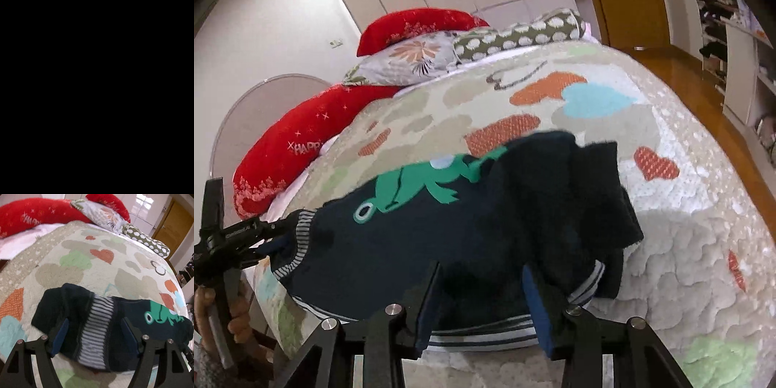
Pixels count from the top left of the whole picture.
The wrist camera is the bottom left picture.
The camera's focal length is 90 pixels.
(1) Need depth of the spot at 134,314 from the camera. In centimetres, please.
Solution: 17.5 centimetres.
(2) Guess how far the spot at 133,304 is from the lens. In centimetres, please.
Solution: 18.9 centimetres.
(3) Which is farther away in this picture, the spot at 148,294 or the spot at 122,220?
Solution: The spot at 122,220.
(4) Depth to the striped white waistband at pixel 97,325, please. In centimetres, please.
Solution: 14.1 centimetres.
(5) What's the z-distance of the quilt at pixel 81,261 from the camera? In centimetres, please.
Solution: 25.9 centimetres.
(6) is the spot at 80,318 more distant from the lens than the spot at 123,313
Solution: No.
(7) In this picture, how far from the camera is the spot at 141,222? In centimetres, please.
Solution: 137.0 centimetres.
